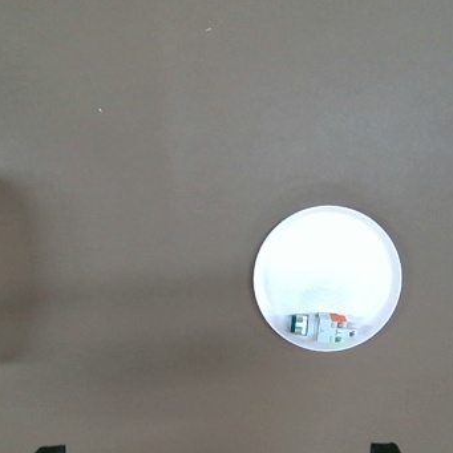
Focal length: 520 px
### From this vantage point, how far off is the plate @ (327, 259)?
Estimated at 65.6 cm.

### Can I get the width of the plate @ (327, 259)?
Maybe 18.6 cm.

